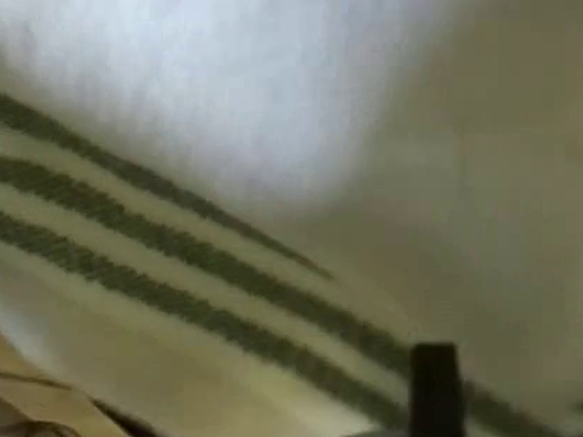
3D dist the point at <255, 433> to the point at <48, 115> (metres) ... 0.076
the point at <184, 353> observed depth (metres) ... 0.212
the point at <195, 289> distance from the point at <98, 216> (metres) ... 0.023
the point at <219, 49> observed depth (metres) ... 0.175
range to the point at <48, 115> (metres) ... 0.194
